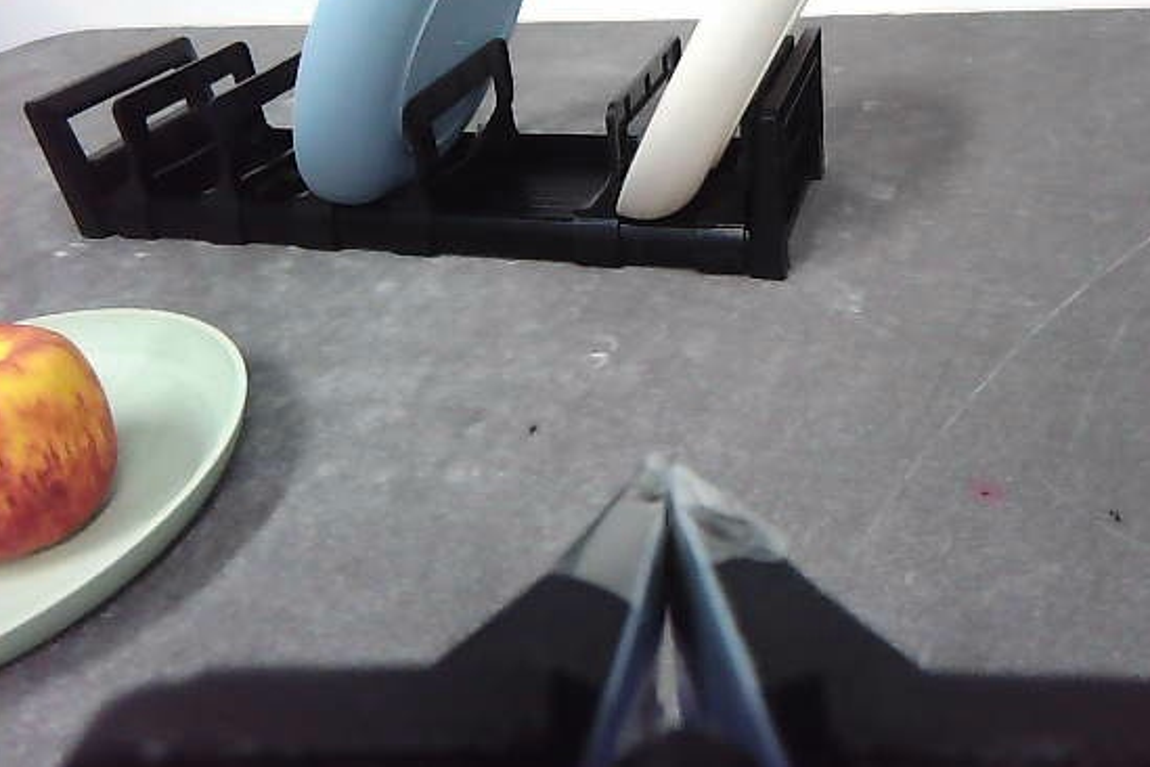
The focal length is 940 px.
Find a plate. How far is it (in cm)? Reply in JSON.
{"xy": [172, 371], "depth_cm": 38.4}
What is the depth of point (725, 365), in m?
0.37
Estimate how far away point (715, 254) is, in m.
0.43
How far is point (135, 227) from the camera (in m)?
0.52
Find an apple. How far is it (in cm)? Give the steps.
Pixel: (51, 449)
Edges: (50, 332), (50, 543)
Span in the image = 543 - 332 = 211 px
True span ≈ 6.8 cm
Distance from the camera = focal length × true span / span in the image = 940 × 6.8 / 211 = 30.3 cm
